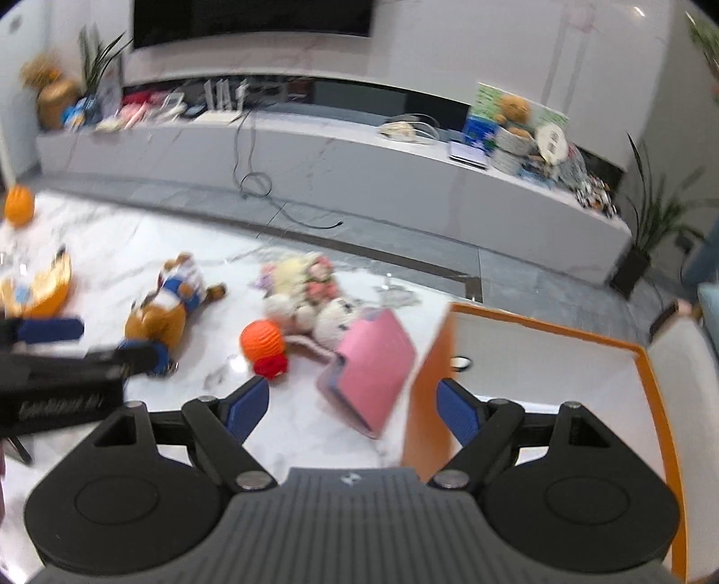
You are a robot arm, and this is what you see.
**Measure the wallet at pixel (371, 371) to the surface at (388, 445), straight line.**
From the wallet at pixel (371, 371) to the surface at (388, 445) it is 6.9 cm.

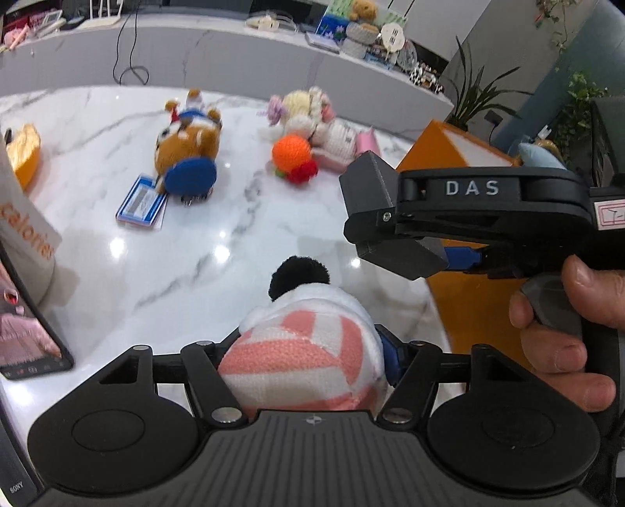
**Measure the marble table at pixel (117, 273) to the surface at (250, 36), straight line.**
From the marble table at pixel (117, 273) to the surface at (250, 36) it is 112.9 cm.

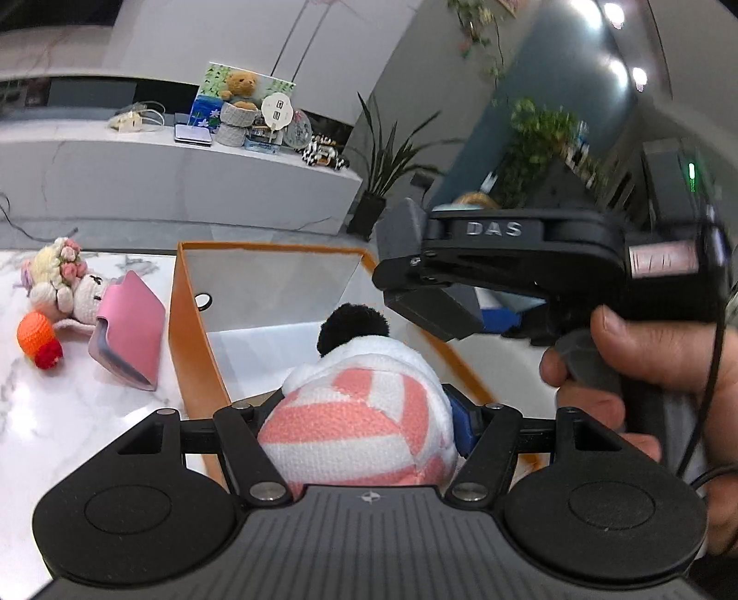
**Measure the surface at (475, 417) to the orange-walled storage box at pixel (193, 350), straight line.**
From the surface at (475, 417) to the orange-walled storage box at pixel (193, 350) it is 18.8 cm.

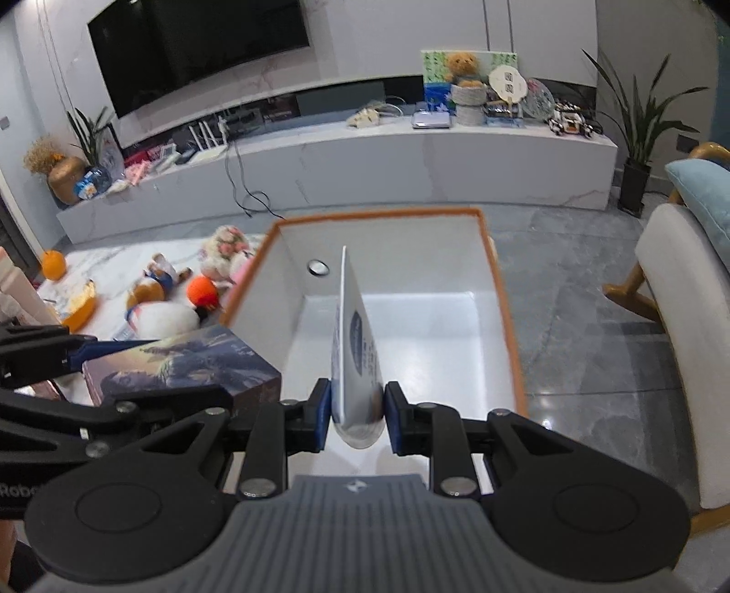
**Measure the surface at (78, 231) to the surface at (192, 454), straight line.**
From the surface at (78, 231) to the surface at (192, 454) it is 274.7 cm.

